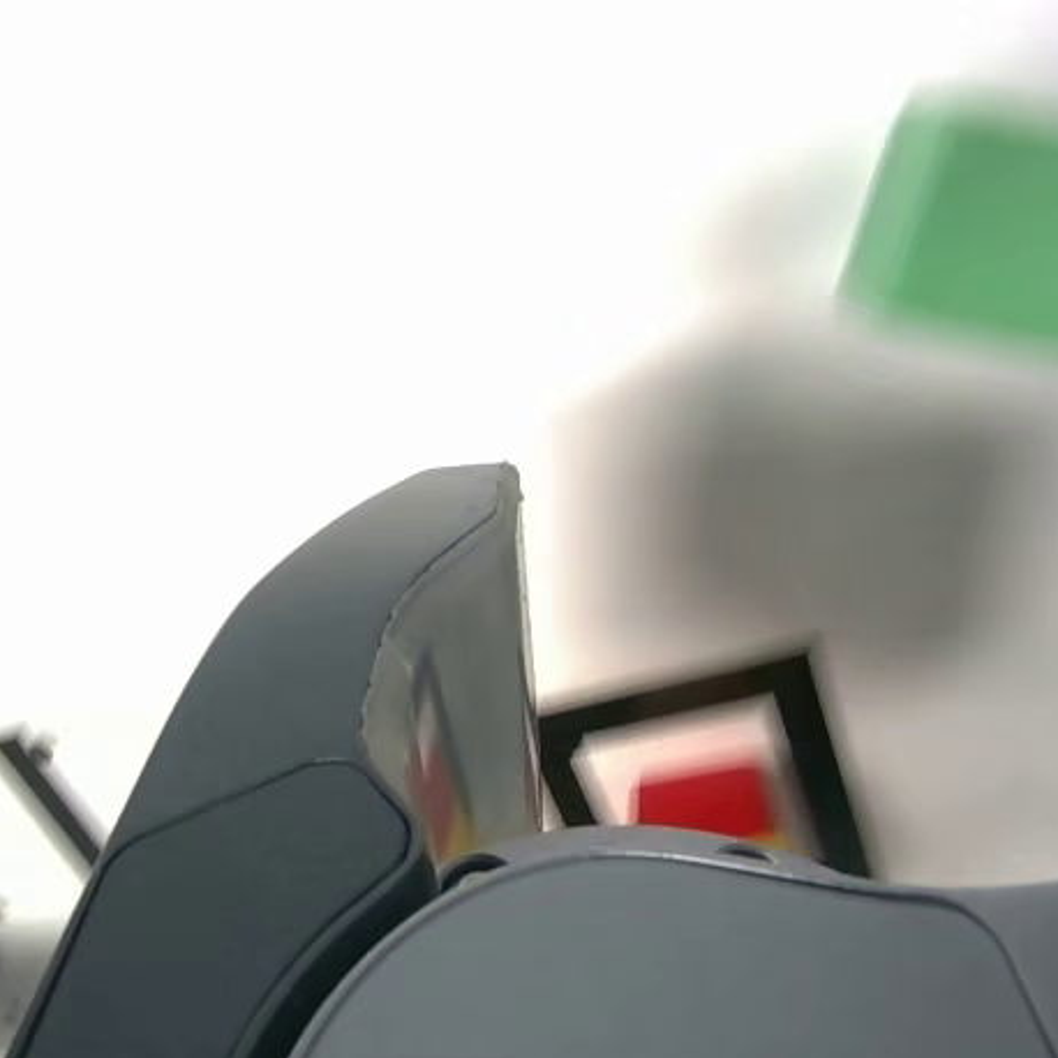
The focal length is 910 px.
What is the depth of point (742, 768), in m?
0.282
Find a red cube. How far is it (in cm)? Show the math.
Location: (714, 802)
Endpoints: (637, 781), (774, 803)
Size in the image = √((774 - 637)² + (803 - 781)²) = 139 px
Physical size ≈ 4.3 cm
Distance from the camera = focal length · physical size / size in the image = 910 · 4.3 / 139 = 28.2 cm
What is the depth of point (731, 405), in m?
0.230
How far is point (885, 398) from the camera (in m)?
0.224
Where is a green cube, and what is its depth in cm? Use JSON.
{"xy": [1003, 222], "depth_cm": 16.6}
